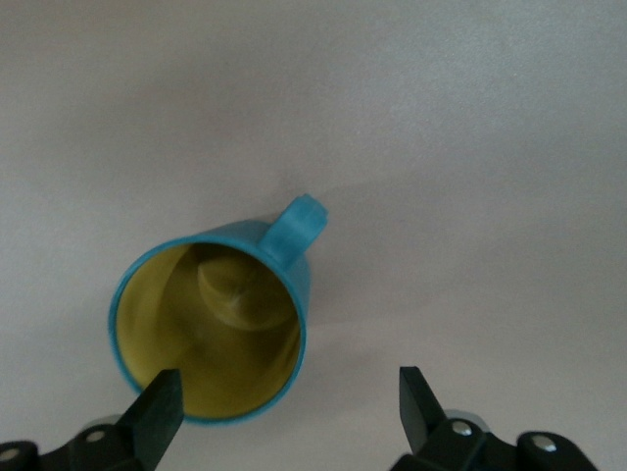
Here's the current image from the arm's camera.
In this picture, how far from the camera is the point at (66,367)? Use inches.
Somewhere near 10.2 inches.
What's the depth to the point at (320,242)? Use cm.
I'd say 24.3 centimetres.
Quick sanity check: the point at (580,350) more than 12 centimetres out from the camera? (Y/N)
Y
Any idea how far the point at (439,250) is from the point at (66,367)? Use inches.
I'd say 10.5 inches.
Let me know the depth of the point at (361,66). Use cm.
Close to 22.6 centimetres.
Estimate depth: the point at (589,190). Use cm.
Approximately 22.9 centimetres.
